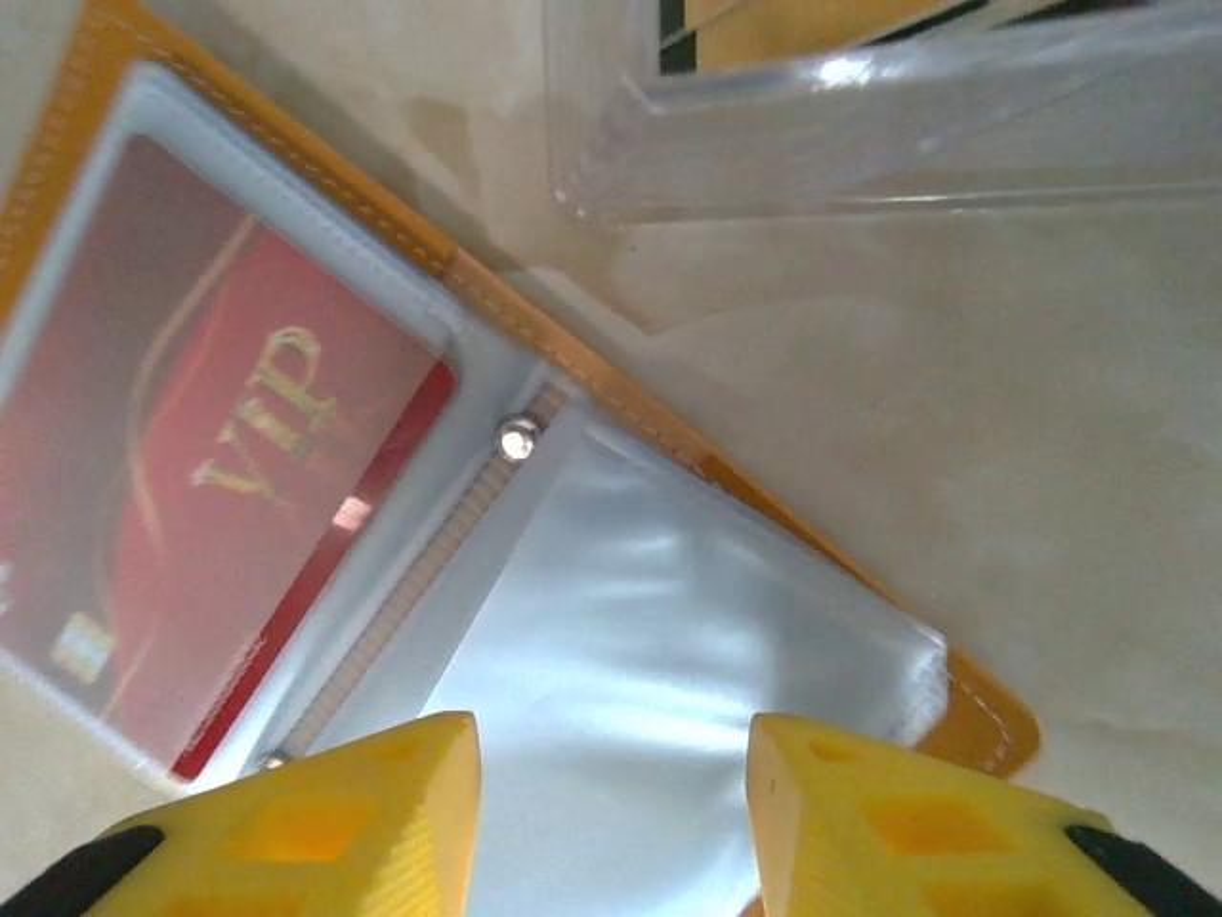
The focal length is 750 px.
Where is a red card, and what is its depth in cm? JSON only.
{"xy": [214, 415], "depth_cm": 10.8}
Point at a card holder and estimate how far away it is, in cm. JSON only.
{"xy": [149, 119], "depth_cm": 10.9}
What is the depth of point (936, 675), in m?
0.104
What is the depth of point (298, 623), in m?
0.111
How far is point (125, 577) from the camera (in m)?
0.115
